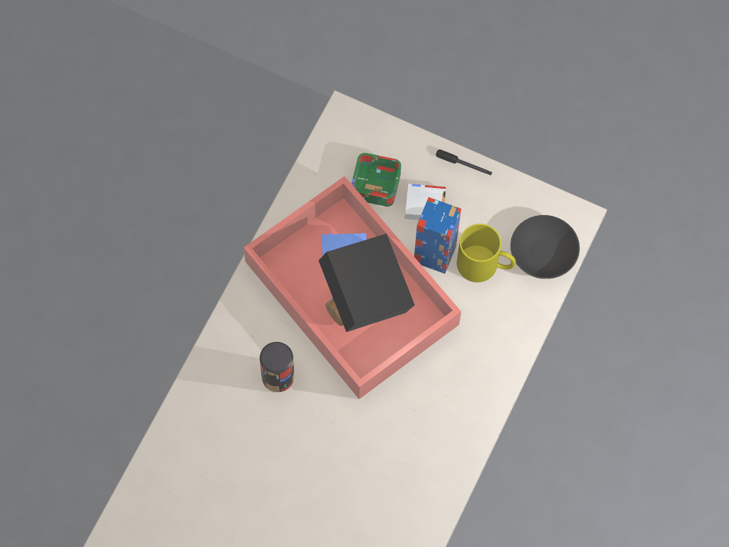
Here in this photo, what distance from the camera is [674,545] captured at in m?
4.646

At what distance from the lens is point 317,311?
13.494 ft

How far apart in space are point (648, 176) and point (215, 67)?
112.4 cm

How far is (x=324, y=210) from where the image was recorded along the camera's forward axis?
419.2cm

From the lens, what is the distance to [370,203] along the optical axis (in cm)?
420.9

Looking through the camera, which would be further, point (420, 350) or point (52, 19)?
point (52, 19)

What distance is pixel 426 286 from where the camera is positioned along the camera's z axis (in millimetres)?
4092

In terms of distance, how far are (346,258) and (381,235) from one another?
0.303 feet

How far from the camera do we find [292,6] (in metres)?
5.171

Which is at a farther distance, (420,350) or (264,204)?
(264,204)

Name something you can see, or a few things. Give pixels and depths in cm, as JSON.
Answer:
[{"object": "screwdriver", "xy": [456, 159], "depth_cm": 423.3}, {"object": "box", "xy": [366, 282], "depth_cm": 400.3}]

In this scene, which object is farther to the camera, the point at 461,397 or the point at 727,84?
the point at 727,84

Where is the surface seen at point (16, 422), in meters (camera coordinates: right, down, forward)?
(-0.819, 0.351, 4.739)

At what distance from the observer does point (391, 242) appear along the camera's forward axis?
4.113 meters

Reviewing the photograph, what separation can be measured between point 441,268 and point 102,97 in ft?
4.305

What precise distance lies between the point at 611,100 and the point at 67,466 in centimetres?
163.2

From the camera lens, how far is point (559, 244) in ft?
13.686

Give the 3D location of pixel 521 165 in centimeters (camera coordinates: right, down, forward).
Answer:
(39.0, -26.8, 500.8)
